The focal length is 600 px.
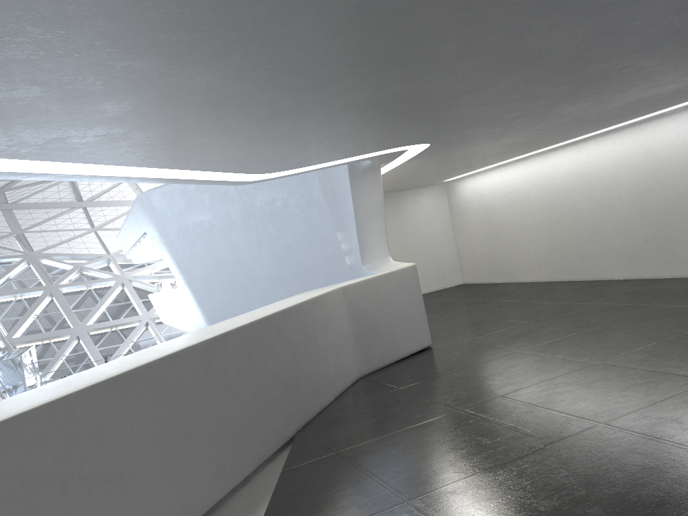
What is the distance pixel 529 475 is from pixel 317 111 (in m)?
4.14

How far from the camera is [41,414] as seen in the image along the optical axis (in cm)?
456

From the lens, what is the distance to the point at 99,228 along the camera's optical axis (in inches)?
1959

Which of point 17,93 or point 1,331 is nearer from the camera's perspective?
point 17,93

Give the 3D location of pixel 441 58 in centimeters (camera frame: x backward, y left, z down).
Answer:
(-545, -89, -183)

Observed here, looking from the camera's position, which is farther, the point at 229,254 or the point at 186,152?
the point at 229,254

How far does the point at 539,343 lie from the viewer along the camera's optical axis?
34.3 ft

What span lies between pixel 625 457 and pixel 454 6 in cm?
418

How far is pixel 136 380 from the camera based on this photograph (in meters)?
5.55

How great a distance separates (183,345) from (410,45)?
12.8 ft

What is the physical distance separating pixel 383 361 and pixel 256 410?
4.15 meters

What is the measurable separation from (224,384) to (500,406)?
3.45m

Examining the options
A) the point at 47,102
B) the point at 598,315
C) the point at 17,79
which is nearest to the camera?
the point at 17,79

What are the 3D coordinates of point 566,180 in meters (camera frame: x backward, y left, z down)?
(-16.82, -6.29, -2.19)

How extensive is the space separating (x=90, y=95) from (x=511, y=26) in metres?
3.40

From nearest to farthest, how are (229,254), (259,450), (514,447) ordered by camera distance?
1. (514,447)
2. (259,450)
3. (229,254)

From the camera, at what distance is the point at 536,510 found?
479 centimetres

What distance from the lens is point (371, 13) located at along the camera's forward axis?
13.0 feet

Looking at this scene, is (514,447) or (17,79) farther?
(514,447)

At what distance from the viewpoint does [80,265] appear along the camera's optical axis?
4718 centimetres

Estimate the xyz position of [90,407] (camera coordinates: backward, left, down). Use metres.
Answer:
(-5.00, 2.13, 1.25)

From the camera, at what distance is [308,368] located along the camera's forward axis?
8.84 meters

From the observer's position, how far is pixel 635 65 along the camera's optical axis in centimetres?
759
